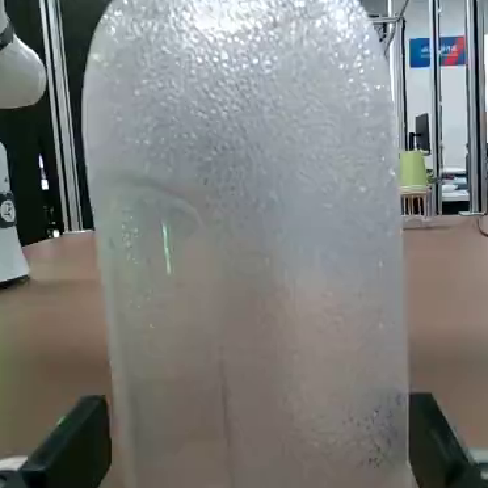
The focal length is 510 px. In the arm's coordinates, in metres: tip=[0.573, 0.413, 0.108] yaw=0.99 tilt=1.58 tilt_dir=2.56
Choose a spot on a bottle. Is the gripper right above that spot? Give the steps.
Bottle: pixel (239, 110)
Spot straight below the gripper: below the picture
Error right in the picture ≈ 0.000 m
Error up in the picture ≈ -0.032 m (as if seen from straight overhead; perspective puts the point's pixel above the landing spot)
Picture right, in the arm's axes = (cos(yaw), sin(yaw)) = (cos(0.99), sin(0.99)) = (0.549, 0.836)
Picture up, in the arm's axes = (-sin(yaw), cos(yaw)) = (-0.836, 0.549)
Move = error right × picture right + error up × picture up = 0.000 × (0.549, 0.836) + (-0.032) × (-0.836, 0.549) = (0.027, -0.018) m
Target = tip + move = (0.573, 0.413) + (0.027, -0.018) = (0.600, 0.395) m
Length of the move = √(0.027² + (-0.018)²) = 0.032 m
Lined up (within 0.02 m)? 0.032 ≥ 0.02, so no
